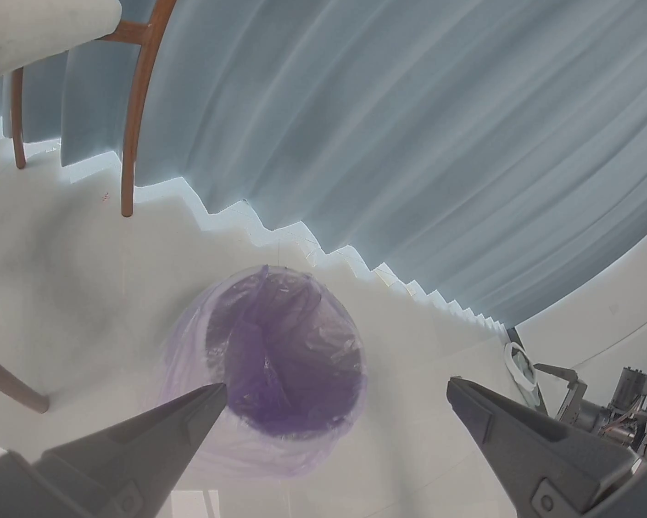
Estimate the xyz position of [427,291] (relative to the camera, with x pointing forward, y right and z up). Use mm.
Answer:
(1063, 495, -151)

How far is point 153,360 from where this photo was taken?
349 mm

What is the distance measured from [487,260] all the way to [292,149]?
0.913 metres

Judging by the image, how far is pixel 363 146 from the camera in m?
0.560

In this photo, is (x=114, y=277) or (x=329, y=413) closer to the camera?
(x=329, y=413)

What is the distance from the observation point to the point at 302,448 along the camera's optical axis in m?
0.205

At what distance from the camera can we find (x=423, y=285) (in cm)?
103.8

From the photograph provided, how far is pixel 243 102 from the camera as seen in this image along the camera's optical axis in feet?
1.381

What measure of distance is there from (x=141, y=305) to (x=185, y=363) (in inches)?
11.11

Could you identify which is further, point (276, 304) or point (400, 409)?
point (400, 409)

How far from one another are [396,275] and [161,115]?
0.927 meters

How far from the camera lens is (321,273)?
0.749 meters

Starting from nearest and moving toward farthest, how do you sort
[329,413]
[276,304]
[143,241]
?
1. [329,413]
2. [276,304]
3. [143,241]

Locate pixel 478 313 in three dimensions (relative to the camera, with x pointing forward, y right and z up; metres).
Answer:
(1.334, 1.001, -0.345)

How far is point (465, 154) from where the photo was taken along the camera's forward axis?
0.580 metres

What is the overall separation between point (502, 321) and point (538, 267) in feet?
2.370

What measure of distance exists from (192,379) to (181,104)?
517 mm

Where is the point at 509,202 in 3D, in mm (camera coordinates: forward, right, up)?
(677, 637, 200)

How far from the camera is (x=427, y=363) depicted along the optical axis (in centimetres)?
79.3

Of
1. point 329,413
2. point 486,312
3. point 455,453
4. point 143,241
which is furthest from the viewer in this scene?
point 486,312

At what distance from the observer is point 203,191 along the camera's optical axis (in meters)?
0.561

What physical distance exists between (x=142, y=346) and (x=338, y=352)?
1.144 feet
